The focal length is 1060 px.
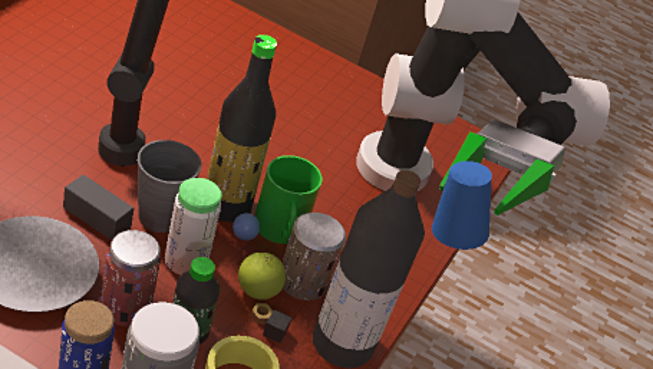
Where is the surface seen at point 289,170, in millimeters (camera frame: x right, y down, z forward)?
(-55, -21, 1568)

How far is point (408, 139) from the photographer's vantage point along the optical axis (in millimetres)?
1659

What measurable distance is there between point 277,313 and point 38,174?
0.425 metres

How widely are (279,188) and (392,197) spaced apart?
0.924ft

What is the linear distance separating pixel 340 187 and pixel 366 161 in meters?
0.059

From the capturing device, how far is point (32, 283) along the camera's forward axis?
1.390 m

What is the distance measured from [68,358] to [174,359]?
0.475ft

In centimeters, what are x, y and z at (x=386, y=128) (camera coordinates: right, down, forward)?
(9.5, -8.8, 167.6)

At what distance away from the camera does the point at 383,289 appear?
131.4cm

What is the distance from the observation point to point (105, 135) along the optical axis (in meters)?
1.591

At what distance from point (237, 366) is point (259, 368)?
0.096 feet

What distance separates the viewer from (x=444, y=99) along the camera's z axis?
1.599 m

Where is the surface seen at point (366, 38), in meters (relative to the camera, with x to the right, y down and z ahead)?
(0.082, -0.300, 2.192)

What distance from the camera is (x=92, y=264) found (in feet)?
4.657

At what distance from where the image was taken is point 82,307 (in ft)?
4.092

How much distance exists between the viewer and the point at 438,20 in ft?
4.693

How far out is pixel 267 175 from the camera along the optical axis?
1.510 meters
